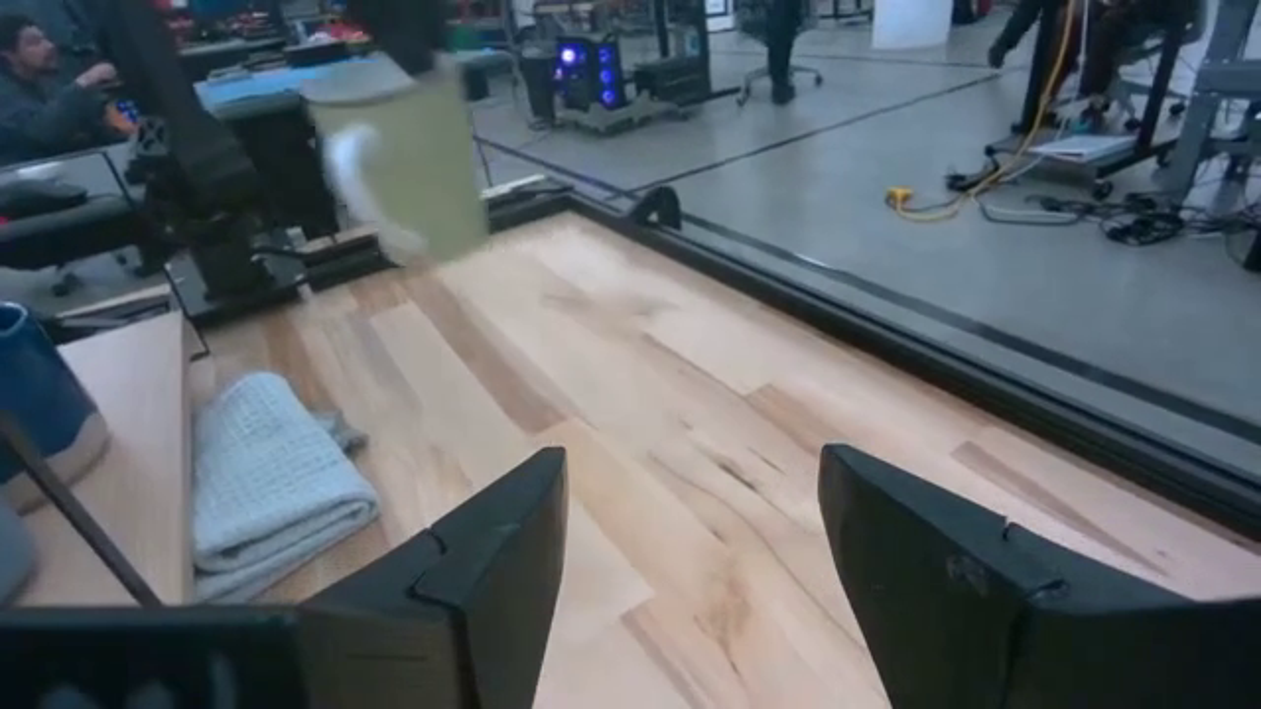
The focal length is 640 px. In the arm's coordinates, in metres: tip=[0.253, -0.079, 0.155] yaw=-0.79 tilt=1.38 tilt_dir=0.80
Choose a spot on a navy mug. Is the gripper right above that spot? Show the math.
Navy mug: at (46, 400)
Going straight down, the gripper lands: below the picture
Offset right in the picture: about -0.327 m
Offset up in the picture: about 0.184 m
Picture right, in the arm's axes = (cos(yaw), sin(yaw)) = (cos(-0.79), sin(-0.79)) = (0.704, -0.710)
Picture up, in the arm's axes = (-sin(yaw), cos(yaw)) = (0.710, 0.704)
Move = offset right * picture right + offset up * picture up = -0.327 * (0.704, -0.710) + 0.184 * (0.710, 0.704) = (-0.100, 0.362) m
New position = tip + move = (0.253, -0.079) + (-0.100, 0.362) = (0.153, 0.283) m
Length of the move = sqrt((-0.100)^2 + 0.362^2) = 0.376 m
Lined up (within 0.02 m)? 0.376 >= 0.02, so no
